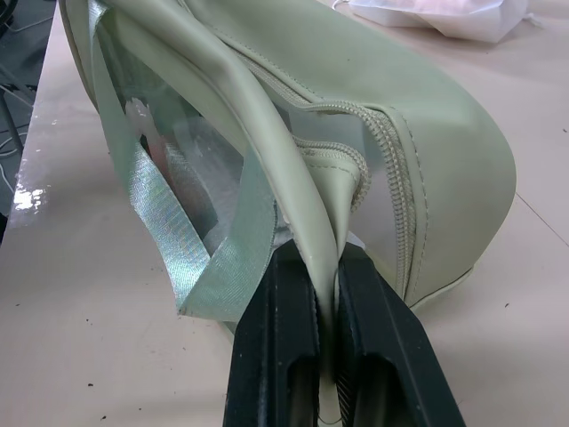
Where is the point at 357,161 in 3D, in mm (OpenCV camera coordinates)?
(20, -13, 90)

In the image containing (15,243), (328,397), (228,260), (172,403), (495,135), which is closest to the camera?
(328,397)

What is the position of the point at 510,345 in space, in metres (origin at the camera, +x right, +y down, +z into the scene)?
(0.127, 0.073, 0.191)

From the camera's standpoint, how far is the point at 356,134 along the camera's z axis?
0.093m

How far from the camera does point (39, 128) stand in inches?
12.99

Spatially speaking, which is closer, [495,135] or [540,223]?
[495,135]

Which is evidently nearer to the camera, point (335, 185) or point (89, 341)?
point (335, 185)

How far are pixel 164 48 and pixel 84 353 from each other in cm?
16.9

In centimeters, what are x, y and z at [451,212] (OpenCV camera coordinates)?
(5.2, -0.1, 10.5)

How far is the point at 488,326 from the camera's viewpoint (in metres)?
0.197

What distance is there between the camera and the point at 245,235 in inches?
4.79

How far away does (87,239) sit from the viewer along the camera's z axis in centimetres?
24.2

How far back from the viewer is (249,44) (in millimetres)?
124

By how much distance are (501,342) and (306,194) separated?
0.181m

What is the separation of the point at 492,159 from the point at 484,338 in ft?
0.474

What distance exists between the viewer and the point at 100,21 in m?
0.139

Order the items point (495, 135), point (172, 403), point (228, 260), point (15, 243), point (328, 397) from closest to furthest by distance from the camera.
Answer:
point (328, 397), point (495, 135), point (228, 260), point (172, 403), point (15, 243)

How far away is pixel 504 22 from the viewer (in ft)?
1.326

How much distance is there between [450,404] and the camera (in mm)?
54

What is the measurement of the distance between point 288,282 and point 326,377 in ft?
0.069

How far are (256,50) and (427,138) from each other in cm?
6.9

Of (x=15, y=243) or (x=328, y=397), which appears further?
(x=15, y=243)
